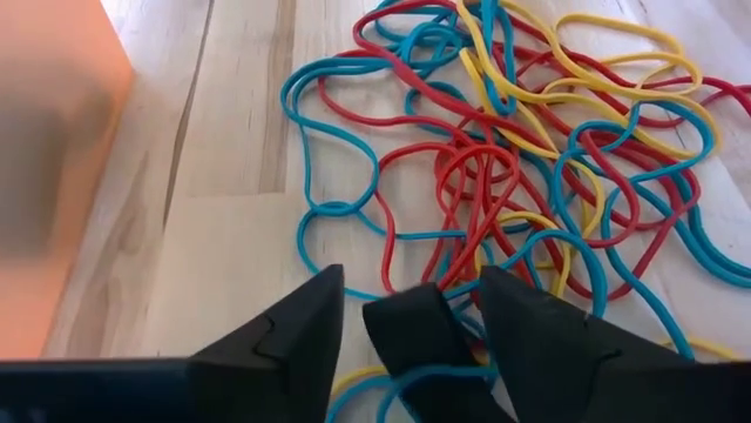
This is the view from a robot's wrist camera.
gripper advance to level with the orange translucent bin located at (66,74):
1.8 in
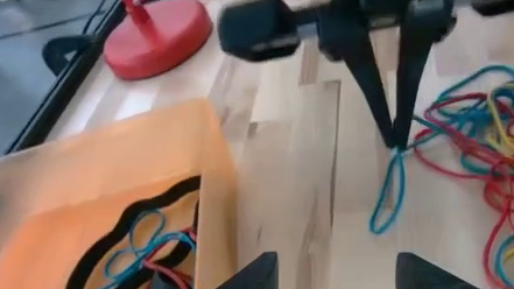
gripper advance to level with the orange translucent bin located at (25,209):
9.5 in
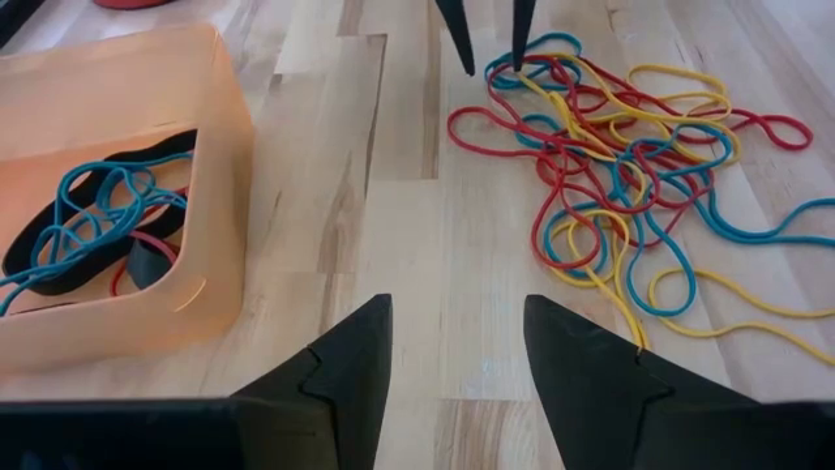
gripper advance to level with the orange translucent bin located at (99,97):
7.7 in
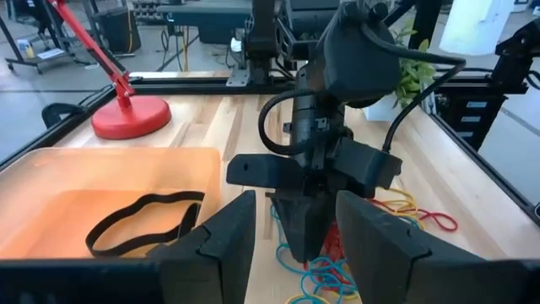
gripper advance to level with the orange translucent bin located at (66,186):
9.6 in
